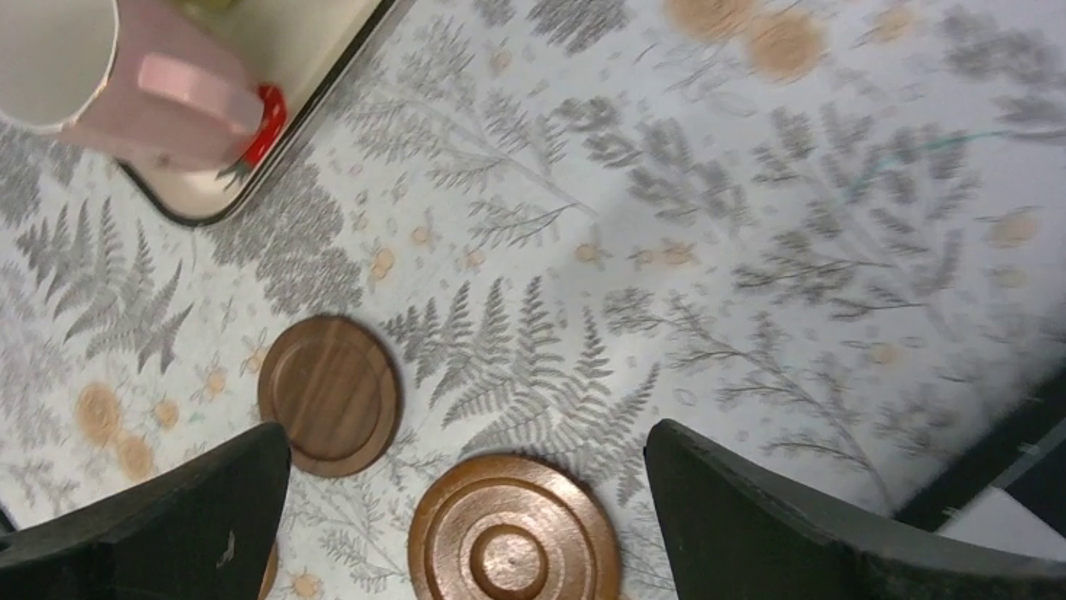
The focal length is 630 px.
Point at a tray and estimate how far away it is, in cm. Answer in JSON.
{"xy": [299, 39], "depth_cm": 35.1}
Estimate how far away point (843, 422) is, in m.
0.275
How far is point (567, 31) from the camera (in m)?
0.307
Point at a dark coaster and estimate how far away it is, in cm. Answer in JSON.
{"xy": [330, 385], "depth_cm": 34.8}
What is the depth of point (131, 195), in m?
0.396
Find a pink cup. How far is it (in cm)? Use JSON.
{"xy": [108, 76], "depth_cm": 24.8}
